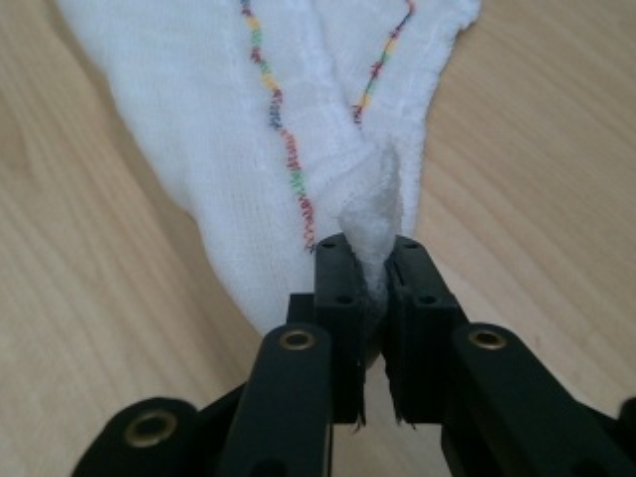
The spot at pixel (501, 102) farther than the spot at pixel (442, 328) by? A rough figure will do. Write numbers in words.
Twelve centimetres
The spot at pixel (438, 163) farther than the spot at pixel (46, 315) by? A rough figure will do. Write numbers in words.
Five centimetres
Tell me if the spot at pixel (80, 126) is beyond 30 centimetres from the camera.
No
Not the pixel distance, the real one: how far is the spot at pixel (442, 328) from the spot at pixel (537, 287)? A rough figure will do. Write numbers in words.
Ten centimetres
